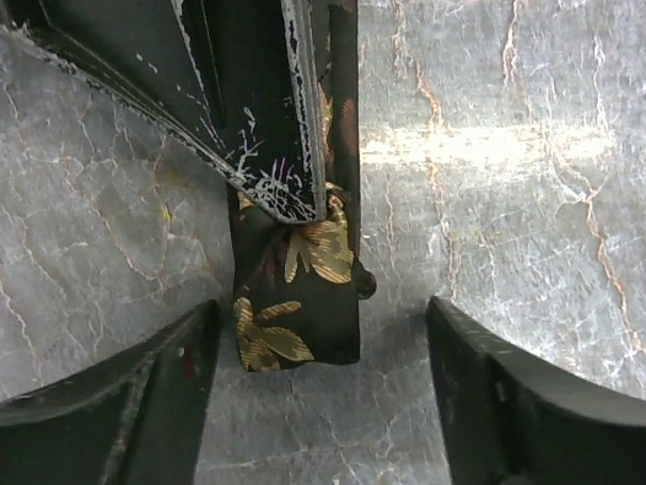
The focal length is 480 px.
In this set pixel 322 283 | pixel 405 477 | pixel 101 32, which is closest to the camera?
pixel 101 32

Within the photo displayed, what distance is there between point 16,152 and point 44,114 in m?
0.01

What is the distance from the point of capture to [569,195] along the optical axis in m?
0.15

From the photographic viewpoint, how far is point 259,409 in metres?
0.15

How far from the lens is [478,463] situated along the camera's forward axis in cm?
9.7

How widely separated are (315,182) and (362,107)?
41 mm

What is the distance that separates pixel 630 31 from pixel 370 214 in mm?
102

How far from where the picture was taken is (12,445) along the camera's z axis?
2.04 inches

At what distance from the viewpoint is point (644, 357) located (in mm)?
154

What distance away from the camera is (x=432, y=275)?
0.15 metres

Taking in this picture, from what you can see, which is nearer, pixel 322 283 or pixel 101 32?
pixel 101 32

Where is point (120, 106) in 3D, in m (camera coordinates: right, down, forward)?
(-0.064, -0.043, 0.153)

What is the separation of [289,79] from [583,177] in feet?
0.34

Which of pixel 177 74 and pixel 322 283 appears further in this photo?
pixel 322 283

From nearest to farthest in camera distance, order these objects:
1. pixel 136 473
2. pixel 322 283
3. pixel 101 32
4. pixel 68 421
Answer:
pixel 68 421 → pixel 136 473 → pixel 101 32 → pixel 322 283

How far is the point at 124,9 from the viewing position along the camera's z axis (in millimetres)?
101

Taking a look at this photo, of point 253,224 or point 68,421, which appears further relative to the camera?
point 253,224

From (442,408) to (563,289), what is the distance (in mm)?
60

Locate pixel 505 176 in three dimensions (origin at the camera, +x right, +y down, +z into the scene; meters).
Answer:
(0.058, -0.021, 0.153)

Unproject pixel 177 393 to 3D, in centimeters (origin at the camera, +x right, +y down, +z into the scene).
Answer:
(-3.2, 3.4, 10.6)

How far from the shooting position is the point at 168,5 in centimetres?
10.0

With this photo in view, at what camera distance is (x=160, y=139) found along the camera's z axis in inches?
6.05

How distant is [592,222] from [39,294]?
7.06 inches
